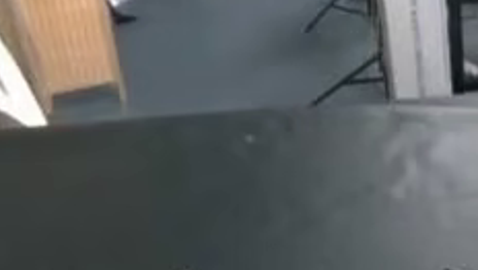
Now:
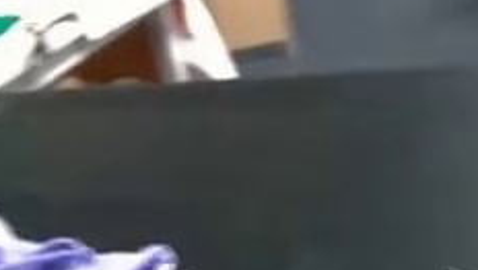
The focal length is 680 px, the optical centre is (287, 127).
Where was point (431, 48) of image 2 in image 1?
[257, 88]
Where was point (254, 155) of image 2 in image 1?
[12, 204]
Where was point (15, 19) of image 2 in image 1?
out of view
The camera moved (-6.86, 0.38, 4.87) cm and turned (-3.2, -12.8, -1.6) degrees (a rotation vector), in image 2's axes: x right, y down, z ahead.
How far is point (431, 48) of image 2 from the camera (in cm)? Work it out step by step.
Match in image 1: (257, 88)
Lens distortion: small
Without the rotation = (257, 88) rotated by (3.2, 12.8, 1.6) degrees = (412, 50)
Parallax in x = 412 - 431 = -19 px
Pixels from centre = 412 - 287 = 125 px
Depth = (focal length * move right - pixels from centre * move ahead) / parallax = (680 * (-6.86) - 125 * 4.87) / (-19) = (-4664.8 - 608.75) / (-19) = -5273.55 / (-19) = 277.6 cm
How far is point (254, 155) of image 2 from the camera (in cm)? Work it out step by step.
Match in image 1: (12, 204)
Lens distortion: small
Without the rotation = (12, 204) rotated by (3.2, 12.8, 1.6) degrees = (176, 157)
Parallax in x = 176 - 254 = -78 px
Pixels from centre = 176 - 287 = -111 px
Depth = (focal length * move right - pixels from centre * move ahead) / parallax = (680 * (-6.86) - (-111) * 4.87) / (-78) = (-4664.8 - (-540.57)) / (-78) = -4124.23 / (-78) = 52.9 cm
